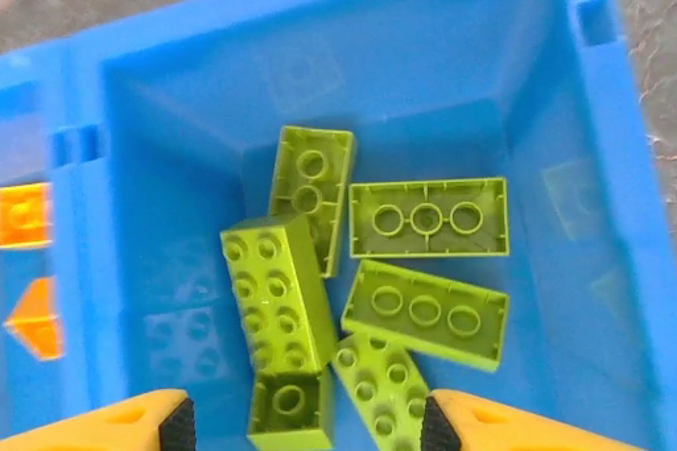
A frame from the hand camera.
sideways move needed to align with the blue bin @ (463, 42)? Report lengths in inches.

right by 2.1

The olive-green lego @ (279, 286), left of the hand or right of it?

left

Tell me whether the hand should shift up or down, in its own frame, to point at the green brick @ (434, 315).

down

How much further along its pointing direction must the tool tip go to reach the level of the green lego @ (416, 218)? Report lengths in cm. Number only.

12.5

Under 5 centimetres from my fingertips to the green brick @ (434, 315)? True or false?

False.

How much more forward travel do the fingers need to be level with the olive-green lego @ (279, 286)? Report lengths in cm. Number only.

10.9

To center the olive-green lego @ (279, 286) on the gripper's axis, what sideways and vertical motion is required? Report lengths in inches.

left by 0.5; down by 1.7

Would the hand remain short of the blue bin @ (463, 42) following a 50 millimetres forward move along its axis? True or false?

True.

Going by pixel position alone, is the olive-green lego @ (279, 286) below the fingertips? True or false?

False.

